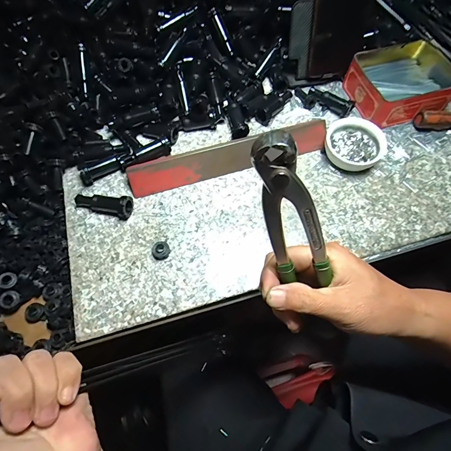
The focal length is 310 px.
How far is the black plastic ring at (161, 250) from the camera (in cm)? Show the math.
Opposite edges: (151, 250), (170, 250)
Physical size ≈ 2.1 cm
Apparent size = 170 - 151 = 19 px
Depth = focal length × physical size / apparent size = 310 × 2.1 / 19 = 34.3 cm
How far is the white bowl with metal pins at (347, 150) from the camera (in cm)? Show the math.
Opposite edges: (324, 144), (387, 144)
Physical size ≈ 8.0 cm
Apparent size = 387 - 324 = 63 px
Depth = focal length × physical size / apparent size = 310 × 8.0 / 63 = 39.4 cm
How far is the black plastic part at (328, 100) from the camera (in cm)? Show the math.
Opposite edges: (294, 90), (354, 107)
Physical size ≈ 8.7 cm
Apparent size = √((354 - 294)² + (107 - 90)²) = 62 px
Depth = focal length × physical size / apparent size = 310 × 8.7 / 62 = 43.5 cm
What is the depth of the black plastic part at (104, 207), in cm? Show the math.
Opposite edges: (76, 206), (133, 208)
Physical size ≈ 6.8 cm
Apparent size = √((133 - 76)² + (208 - 206)²) = 57 px
Depth = focal length × physical size / apparent size = 310 × 6.8 / 57 = 37.0 cm
